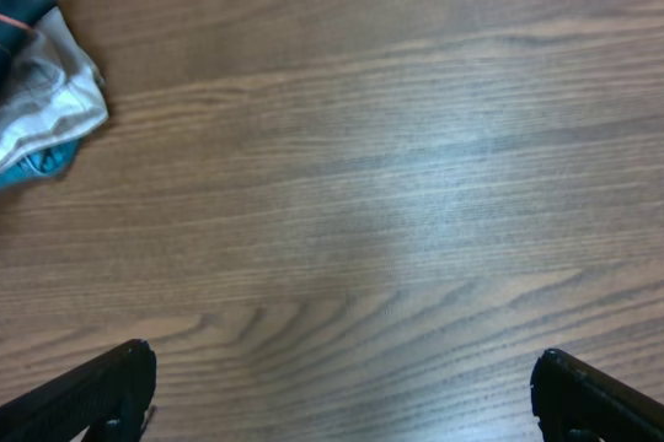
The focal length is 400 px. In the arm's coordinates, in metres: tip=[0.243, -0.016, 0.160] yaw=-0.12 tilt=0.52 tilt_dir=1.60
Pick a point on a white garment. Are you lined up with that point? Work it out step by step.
White garment: at (52, 109)
Going straight down, the gripper lands at: (367, 287)
Offset right in the picture ≈ -0.198 m
Offset up in the picture ≈ 0.112 m
Picture right, in the arm's axes = (cos(yaw), sin(yaw)) = (cos(-0.12), sin(-0.12)) = (0.993, -0.120)
Picture up, in the arm's axes = (-sin(yaw), cos(yaw)) = (0.120, 0.993)
Move = offset right × picture right + offset up × picture up = -0.198 × (0.993, -0.120) + 0.112 × (0.120, 0.993) = (-0.183, 0.135) m
Goal = tip + move = (0.243, -0.016) + (-0.183, 0.135) = (0.060, 0.119) m
Length of the move = √((-0.183)² + 0.135²) = 0.227 m
Lined up (within 0.02 m)? 0.227 ≥ 0.02, so no
